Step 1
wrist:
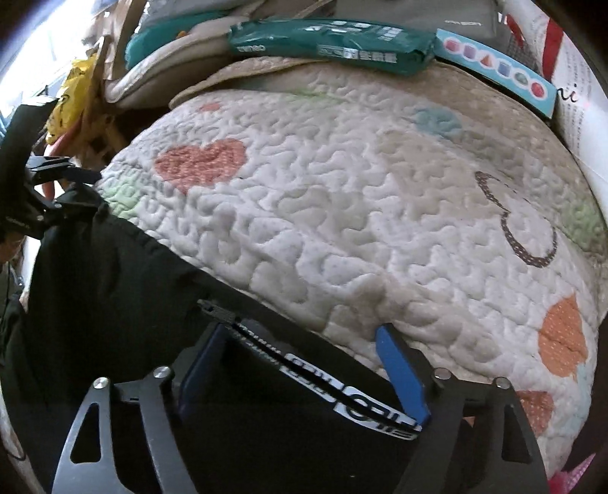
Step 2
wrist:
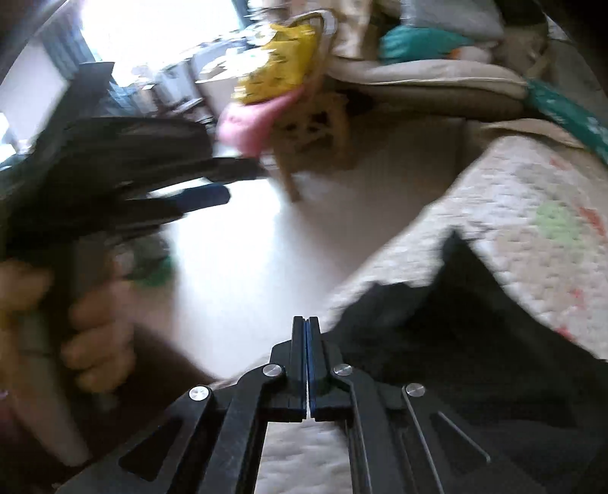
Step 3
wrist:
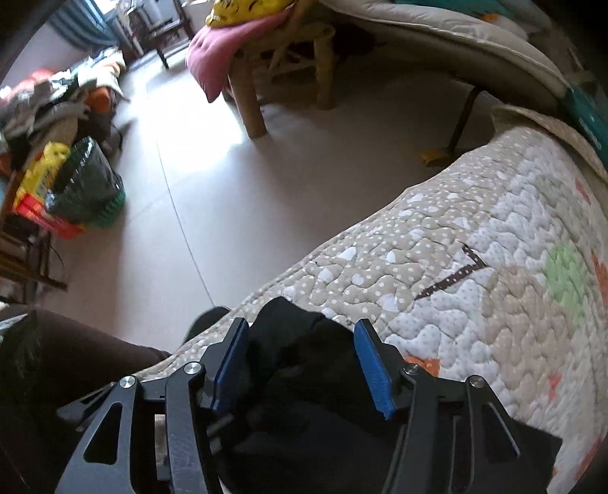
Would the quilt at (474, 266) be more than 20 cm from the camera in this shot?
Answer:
No.
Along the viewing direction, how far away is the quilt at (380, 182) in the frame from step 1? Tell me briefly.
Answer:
Roughly 15.8 cm from the viewpoint.
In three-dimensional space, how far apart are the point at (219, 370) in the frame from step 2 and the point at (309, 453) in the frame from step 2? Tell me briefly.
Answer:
~48.1 cm
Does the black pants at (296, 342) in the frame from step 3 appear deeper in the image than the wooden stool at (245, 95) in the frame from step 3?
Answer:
No.
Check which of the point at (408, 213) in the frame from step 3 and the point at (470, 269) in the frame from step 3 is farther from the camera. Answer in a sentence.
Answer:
I think the point at (408, 213) in the frame from step 3.
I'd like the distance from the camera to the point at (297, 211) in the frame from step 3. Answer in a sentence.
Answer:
The camera is 53.8 cm from the point at (297, 211) in the frame from step 3.
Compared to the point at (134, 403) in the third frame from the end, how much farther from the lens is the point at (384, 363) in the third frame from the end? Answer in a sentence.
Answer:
It's 4.2 cm farther away.
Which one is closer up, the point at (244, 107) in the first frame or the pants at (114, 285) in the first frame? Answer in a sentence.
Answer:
The pants at (114, 285) in the first frame is nearer the lens.
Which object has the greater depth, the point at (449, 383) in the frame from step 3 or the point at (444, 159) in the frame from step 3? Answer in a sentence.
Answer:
The point at (444, 159) in the frame from step 3 is further away.
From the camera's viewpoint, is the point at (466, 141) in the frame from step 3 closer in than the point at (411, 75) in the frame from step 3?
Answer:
Yes.
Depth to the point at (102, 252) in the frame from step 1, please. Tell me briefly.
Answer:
Roughly 12.9 cm from the viewpoint.
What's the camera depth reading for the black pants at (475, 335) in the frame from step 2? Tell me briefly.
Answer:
Maybe 13.3 cm.
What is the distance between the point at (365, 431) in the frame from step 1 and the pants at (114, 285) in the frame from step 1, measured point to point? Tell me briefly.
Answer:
Around 17.0 cm.
